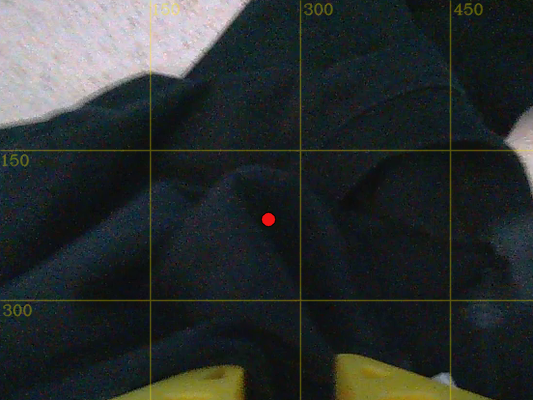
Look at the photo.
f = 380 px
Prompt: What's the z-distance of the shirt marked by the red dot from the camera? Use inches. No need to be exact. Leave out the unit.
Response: 5

